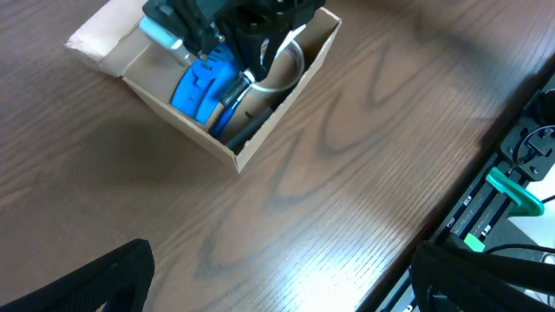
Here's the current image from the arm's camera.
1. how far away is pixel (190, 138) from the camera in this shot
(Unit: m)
0.360 metres
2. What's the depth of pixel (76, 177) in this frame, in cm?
34.1 centimetres
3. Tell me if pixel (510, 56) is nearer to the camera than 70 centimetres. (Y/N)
Y
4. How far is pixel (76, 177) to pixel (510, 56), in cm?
63.6 centimetres
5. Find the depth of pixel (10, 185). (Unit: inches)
13.1 inches
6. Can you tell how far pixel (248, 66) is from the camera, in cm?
27.8 centimetres
